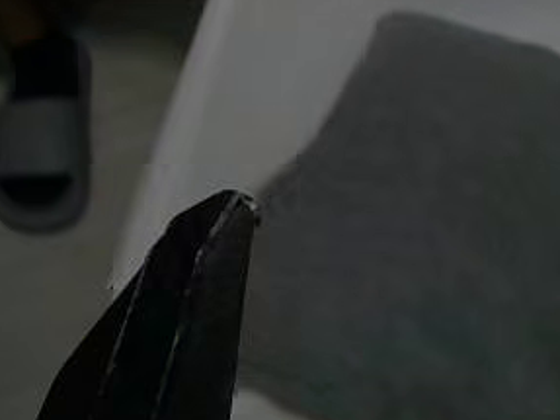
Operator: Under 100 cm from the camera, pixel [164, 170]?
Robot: Yep
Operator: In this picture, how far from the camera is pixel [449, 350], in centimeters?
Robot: 31.7 cm
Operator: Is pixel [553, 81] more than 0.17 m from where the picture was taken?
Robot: Yep
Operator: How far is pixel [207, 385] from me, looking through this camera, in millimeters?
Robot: 91 mm
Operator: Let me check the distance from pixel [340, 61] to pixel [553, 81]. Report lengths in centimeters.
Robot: 14.6 cm
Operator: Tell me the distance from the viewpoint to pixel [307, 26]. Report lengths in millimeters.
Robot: 504 mm
